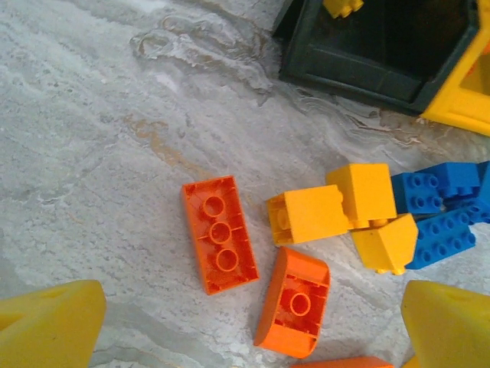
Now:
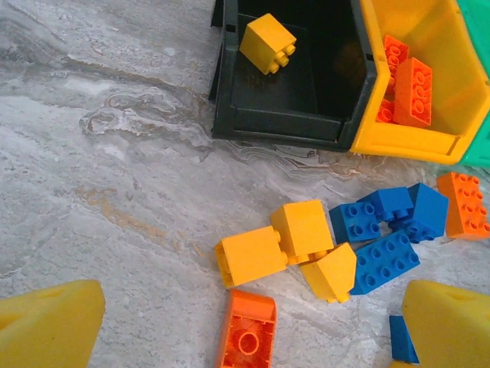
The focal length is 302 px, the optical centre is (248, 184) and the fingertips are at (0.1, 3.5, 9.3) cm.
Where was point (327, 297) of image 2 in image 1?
[378, 267]
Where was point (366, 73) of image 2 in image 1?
[466, 25]
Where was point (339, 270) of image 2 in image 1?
[400, 241]
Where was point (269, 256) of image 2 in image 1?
[332, 217]
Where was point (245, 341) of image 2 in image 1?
[296, 302]
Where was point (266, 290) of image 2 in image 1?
[315, 253]
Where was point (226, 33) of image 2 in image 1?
out of view
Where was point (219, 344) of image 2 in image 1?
[265, 301]
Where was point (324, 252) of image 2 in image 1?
[384, 220]
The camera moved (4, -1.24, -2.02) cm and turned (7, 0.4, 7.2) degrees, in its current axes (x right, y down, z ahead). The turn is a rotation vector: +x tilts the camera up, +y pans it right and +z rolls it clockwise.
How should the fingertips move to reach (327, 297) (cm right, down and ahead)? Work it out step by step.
In image 1: (378, 267)
Lens distortion: small
Without the rotation = (378, 267) rotated by (-7, -0.4, -7.2) degrees = (393, 290)
Parallax in x = 393 - 327 = 66 px
Pixels from centre = 393 - 248 = 145 px
Depth = (focal length * move right - pixels from centre * move ahead) / parallax = (302 * 4 - 145 * (-2.02)) / 66 = (1208 - (-292.9)) / 66 = 1500.9 / 66 = 22.7 cm
Right of the camera = (x - centre x) * depth / focal length = (327 - 248) * 22.7 / 302 = 5.9 cm
Down from the camera = (y - centre y) * depth / focal length = (297 - 184) * 22.7 / 302 = 8.5 cm
From the fingertips = (right, down, depth) - fingertips = (5.9, 8.5, 22.7) - (0.1, 3.5, 9.3) = (5.8, 5.0, 13.4) cm
Between the fingers? no
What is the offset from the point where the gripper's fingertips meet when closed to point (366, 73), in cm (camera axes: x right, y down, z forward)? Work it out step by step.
In image 1: (466, 25)
Lens distortion: small
Without the rotation = (466, 25) rotated by (-7, -0.4, -7.2) degrees = (432, 46)
Parallax in x = 432 - 366 = 66 px
Pixels from centre = 432 - 248 = 184 px
Depth = (focal length * move right - pixels from centre * move ahead) / parallax = (302 * 4 - 184 * (-2.02)) / 66 = (1208 - (-371.68)) / 66 = 1579.68 / 66 = 23.9 cm
Right of the camera = (x - centre x) * depth / focal length = (366 - 248) * 23.9 / 302 = 9.3 cm
Down from the camera = (y - centre y) * depth / focal length = (73 - 184) * 23.9 / 302 = -8.8 cm
From the fingertips = (right, down, depth) - fingertips = (9.3, -8.8, 23.9) - (0.1, 3.5, 9.3) = (9.2, -12.3, 14.6) cm
Between the fingers? no
